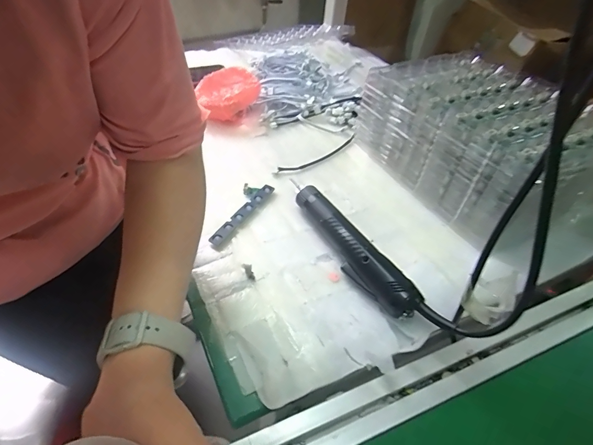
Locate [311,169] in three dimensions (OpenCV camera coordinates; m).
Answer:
(0.021, -0.079, 0.540)

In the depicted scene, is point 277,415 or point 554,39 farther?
point 554,39

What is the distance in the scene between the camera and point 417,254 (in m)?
0.442

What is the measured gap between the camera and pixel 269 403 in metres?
0.308

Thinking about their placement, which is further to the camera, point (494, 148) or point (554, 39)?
point (554, 39)

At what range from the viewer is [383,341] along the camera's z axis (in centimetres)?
35.5

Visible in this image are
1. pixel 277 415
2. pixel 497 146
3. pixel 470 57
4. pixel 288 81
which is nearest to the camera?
pixel 277 415

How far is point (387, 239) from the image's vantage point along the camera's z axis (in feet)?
1.533

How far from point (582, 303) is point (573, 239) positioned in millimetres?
86

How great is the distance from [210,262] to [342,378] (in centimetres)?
19.7

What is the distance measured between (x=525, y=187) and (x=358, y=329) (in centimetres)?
19.2

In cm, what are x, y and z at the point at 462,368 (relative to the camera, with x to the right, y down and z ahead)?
(16.0, 14.2, 36.4)

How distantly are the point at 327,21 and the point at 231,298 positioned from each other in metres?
0.829

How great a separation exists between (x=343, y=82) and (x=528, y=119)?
38.4 cm

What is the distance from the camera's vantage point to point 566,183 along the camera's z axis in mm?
425

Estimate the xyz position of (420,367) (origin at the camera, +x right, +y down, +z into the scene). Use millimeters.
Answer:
(118, 139, 355)

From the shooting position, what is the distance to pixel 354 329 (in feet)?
1.187

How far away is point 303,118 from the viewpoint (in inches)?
25.32

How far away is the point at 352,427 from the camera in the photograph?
31.2 cm

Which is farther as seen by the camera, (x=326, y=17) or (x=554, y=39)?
(x=554, y=39)

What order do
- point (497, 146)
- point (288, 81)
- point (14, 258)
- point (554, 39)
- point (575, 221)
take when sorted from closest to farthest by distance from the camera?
point (14, 258), point (497, 146), point (575, 221), point (288, 81), point (554, 39)

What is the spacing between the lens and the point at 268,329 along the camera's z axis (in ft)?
1.188

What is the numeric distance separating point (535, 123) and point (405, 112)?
0.151 metres
